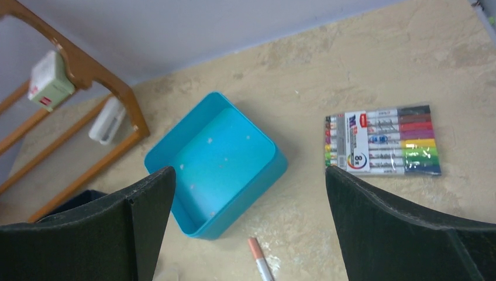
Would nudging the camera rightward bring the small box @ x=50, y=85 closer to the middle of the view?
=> No
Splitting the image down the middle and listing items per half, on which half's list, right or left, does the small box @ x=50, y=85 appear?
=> Left
